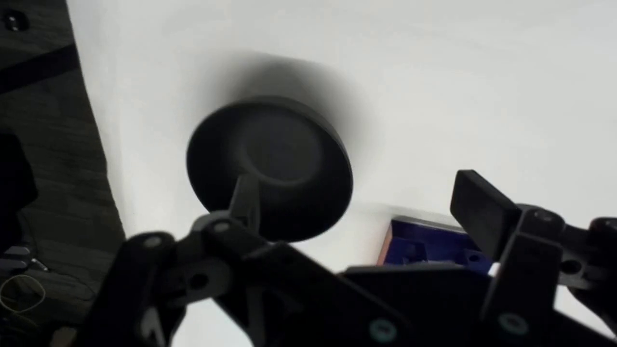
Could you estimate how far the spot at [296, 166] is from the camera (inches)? 17.1 in
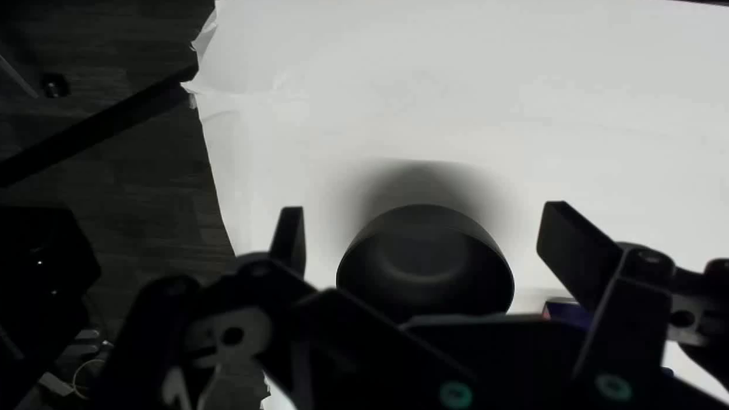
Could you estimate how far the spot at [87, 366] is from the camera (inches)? 81.6 in
